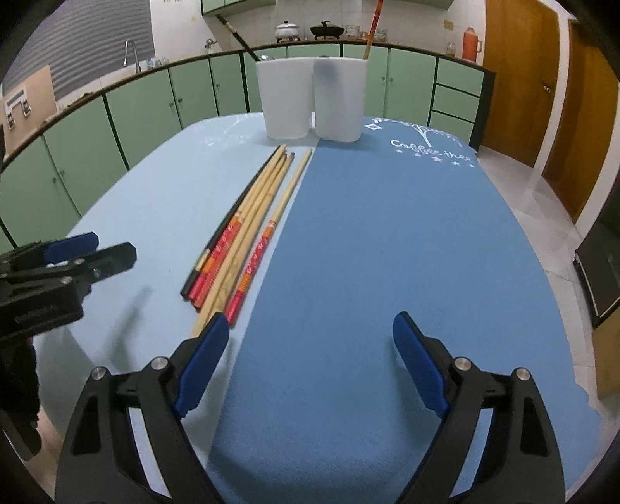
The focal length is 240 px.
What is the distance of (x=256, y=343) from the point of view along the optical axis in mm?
123

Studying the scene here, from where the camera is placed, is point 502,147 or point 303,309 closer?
point 303,309

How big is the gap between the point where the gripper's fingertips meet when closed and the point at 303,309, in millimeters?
11

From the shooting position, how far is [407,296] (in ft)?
0.460

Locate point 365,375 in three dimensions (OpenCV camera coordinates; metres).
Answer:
(0.028, 0.063, 0.109)

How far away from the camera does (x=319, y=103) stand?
0.896 feet

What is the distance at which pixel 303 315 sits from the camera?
0.442 feet

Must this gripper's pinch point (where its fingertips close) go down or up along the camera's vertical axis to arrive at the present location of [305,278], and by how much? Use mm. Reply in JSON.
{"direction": "up", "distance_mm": 20}

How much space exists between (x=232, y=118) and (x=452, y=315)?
0.503 meters

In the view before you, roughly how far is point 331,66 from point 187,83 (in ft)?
5.437

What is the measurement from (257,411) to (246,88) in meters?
2.448

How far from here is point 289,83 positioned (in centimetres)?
25.3

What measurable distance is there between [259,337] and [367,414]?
0.072 metres

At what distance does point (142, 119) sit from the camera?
40.39 inches

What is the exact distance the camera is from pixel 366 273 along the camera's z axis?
154 millimetres

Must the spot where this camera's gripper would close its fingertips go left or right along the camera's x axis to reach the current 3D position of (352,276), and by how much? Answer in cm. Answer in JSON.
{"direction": "right", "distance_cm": 2.6}

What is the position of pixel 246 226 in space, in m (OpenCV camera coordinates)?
(-0.050, -0.021, 0.182)

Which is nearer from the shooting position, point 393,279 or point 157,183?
point 393,279

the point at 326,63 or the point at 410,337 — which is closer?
the point at 410,337

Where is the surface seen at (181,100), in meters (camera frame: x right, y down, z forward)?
(-0.905, -1.068, 1.227)

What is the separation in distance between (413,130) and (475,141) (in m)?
1.700

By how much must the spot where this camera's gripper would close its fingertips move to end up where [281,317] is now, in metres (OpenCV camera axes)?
(-0.018, 0.001, 0.005)

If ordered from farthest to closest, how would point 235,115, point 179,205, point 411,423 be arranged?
point 235,115, point 179,205, point 411,423

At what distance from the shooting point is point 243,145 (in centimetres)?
31.3

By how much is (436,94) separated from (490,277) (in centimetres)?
186.6

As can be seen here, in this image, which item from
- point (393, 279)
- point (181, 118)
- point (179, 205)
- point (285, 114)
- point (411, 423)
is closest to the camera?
point (411, 423)

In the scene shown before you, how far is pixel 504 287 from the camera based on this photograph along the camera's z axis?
5.44 inches
